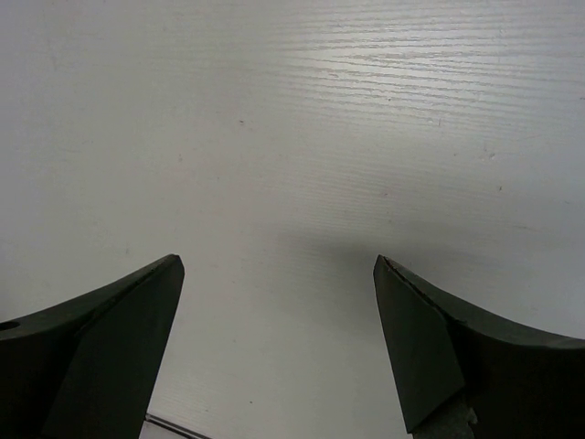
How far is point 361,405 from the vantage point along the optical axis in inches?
12.57

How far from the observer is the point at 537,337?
0.069 metres

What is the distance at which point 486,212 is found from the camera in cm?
24.8

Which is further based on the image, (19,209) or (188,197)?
(19,209)

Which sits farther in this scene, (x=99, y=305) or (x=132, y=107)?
(x=132, y=107)

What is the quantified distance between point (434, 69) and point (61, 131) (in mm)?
354

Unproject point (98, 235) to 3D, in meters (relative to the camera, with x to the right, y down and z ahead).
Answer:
(-0.207, 0.011, 0.379)

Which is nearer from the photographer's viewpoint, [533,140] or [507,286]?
[533,140]

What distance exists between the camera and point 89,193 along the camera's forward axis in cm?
36.9

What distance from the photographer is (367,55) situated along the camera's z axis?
24.9 centimetres

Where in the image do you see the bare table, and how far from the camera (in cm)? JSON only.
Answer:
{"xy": [301, 137], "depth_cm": 28.0}

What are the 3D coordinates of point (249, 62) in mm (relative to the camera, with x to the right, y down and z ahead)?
(-34, -127, 279)

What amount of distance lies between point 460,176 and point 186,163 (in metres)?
0.226

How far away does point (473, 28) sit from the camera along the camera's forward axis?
8.86 inches

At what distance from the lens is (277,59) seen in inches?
10.68

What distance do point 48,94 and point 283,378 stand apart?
0.365 metres

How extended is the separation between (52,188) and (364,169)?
0.336m

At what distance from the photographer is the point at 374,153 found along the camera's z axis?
0.866 feet
